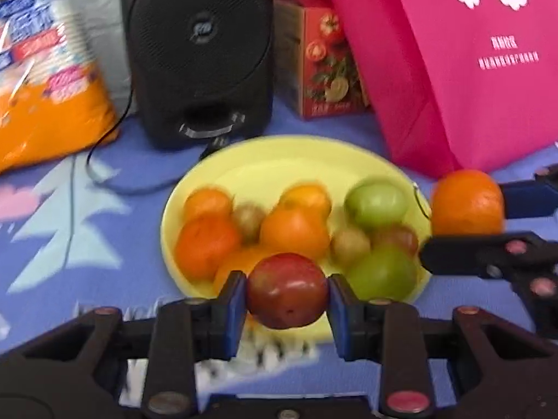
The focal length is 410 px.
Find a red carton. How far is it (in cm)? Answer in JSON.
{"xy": [315, 70], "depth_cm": 42.7}
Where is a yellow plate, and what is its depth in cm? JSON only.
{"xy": [257, 169], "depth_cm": 36.9}
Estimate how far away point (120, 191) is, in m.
0.34
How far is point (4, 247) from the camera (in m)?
0.28
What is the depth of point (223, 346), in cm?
10.0
